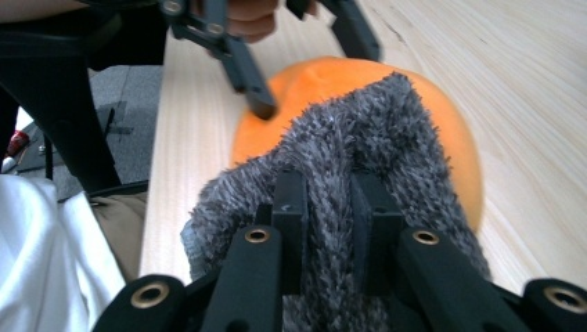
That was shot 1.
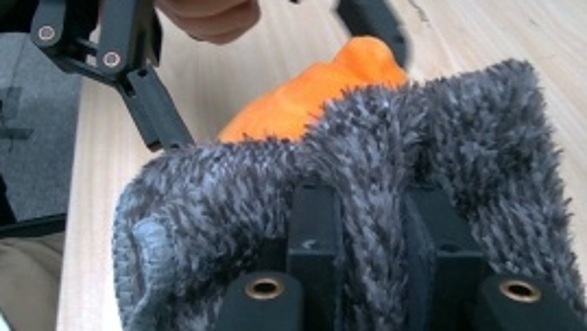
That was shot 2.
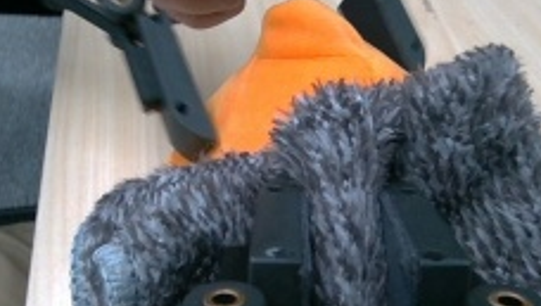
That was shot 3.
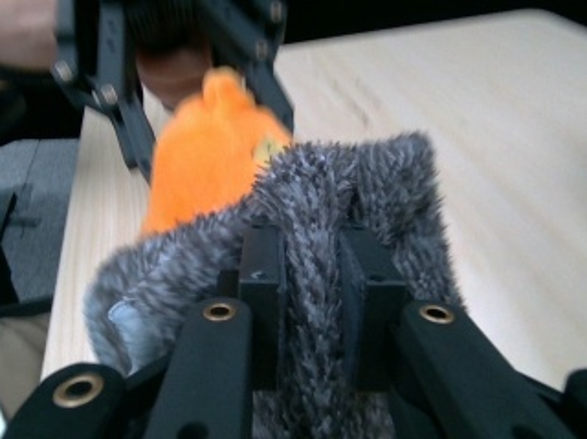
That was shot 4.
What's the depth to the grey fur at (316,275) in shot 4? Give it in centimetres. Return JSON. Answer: {"estimate_cm": 8.6}
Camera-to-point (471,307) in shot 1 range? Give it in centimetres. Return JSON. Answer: {"estimate_cm": 4.7}
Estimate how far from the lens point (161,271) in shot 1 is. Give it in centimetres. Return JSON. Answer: {"estimate_cm": 18.1}
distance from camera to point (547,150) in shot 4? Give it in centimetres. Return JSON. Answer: {"estimate_cm": 34.2}
